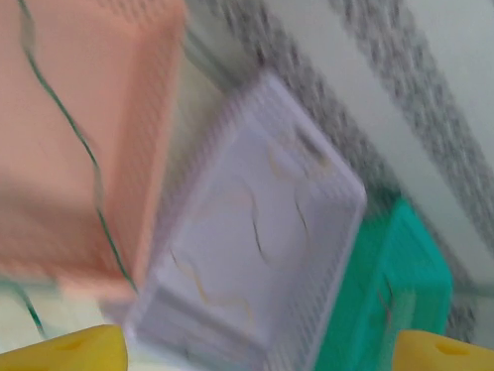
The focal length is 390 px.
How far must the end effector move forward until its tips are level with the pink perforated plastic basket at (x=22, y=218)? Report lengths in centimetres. About 23.4 cm along the axis.
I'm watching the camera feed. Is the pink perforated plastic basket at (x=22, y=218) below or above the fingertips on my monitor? The pink perforated plastic basket at (x=22, y=218) appears above the fingertips in the image.
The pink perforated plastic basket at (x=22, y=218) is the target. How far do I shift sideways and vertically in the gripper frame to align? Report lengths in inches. You'd move 8.4 in left and 3.6 in down.
